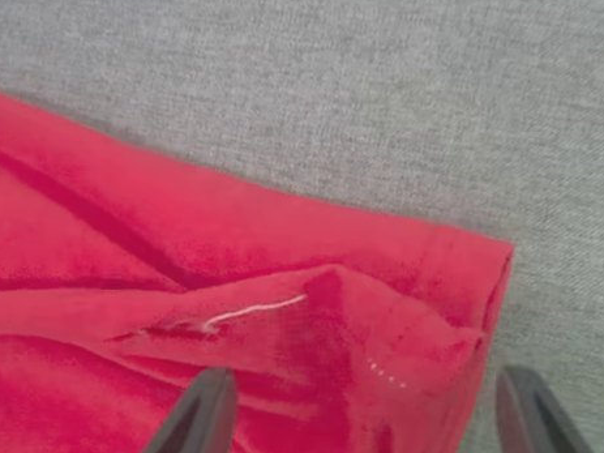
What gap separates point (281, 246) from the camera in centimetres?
15.2

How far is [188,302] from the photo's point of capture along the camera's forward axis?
14.6 centimetres

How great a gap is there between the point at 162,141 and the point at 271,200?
4.0 centimetres

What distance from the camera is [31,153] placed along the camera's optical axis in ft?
0.56

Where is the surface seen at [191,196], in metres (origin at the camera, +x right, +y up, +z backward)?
(-0.027, 0.007, -0.161)

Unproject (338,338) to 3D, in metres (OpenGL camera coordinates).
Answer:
(0.008, -0.024, -0.137)

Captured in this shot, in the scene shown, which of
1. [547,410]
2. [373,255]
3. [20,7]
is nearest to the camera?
[547,410]

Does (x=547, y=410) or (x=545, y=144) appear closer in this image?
(x=547, y=410)

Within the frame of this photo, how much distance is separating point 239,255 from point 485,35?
0.09 meters

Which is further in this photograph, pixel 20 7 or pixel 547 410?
pixel 20 7

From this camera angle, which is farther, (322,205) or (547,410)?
(322,205)

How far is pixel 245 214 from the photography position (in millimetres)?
157

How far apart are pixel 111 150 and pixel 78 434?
71 millimetres

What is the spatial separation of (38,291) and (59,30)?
0.08 metres

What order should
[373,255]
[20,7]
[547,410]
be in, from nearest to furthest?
[547,410] → [373,255] → [20,7]

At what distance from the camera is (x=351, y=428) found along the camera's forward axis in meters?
0.14

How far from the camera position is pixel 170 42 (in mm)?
186

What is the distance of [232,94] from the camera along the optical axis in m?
0.18

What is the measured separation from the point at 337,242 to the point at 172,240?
4.0 cm

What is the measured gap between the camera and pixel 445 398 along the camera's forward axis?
0.13m

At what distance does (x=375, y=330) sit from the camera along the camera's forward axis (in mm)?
133

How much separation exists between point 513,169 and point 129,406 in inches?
4.35

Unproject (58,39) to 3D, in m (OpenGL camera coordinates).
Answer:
(-0.070, 0.053, -0.194)
